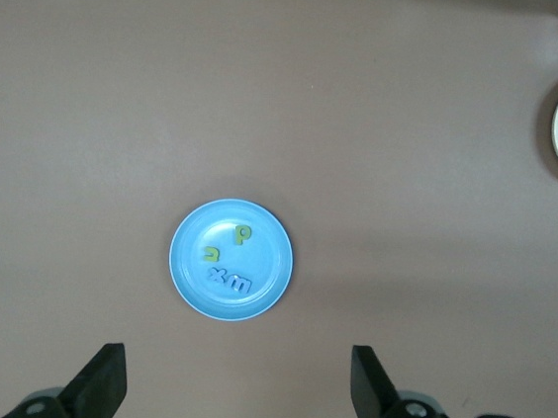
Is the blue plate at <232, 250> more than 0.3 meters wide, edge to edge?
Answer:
Nope
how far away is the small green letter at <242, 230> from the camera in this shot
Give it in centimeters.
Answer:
That's 64 centimeters.
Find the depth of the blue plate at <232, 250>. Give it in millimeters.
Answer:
Roughly 640 millimeters from the viewpoint.
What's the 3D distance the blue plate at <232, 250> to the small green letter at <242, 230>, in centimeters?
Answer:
Roughly 4 centimeters.
